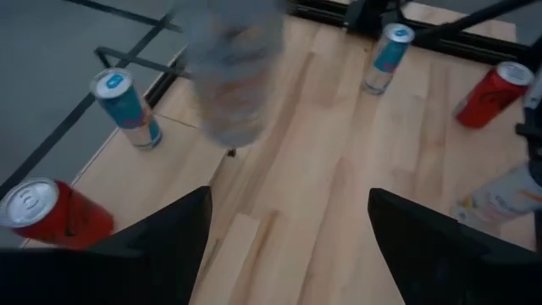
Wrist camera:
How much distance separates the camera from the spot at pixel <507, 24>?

The range from the camera to the spot at pixel <507, 24> is 73.3 centimeters.

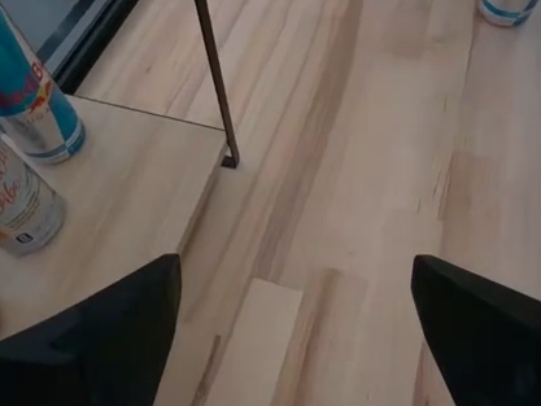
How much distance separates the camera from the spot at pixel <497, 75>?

The range from the camera to the spot at pixel <497, 75> is 42.0 centimeters.

